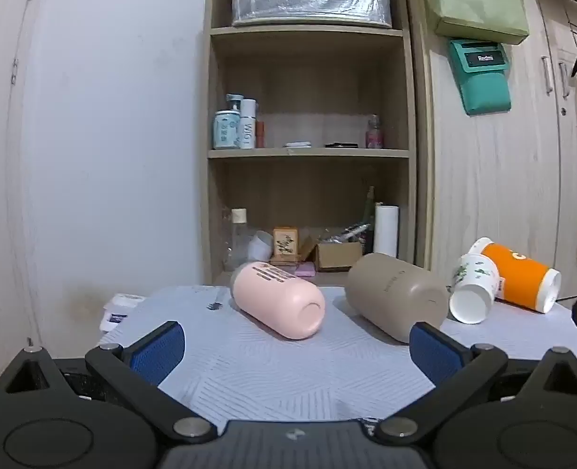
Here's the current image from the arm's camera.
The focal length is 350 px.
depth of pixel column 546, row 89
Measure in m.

About 0.669 m.

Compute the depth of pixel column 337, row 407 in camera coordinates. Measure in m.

About 0.231 m.

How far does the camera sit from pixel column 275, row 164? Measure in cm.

About 104.6 cm.

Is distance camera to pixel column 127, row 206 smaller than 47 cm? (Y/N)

N.

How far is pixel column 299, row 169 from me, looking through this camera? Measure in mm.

About 1050 mm.

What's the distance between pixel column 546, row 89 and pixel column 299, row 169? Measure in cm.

About 75.6 cm.

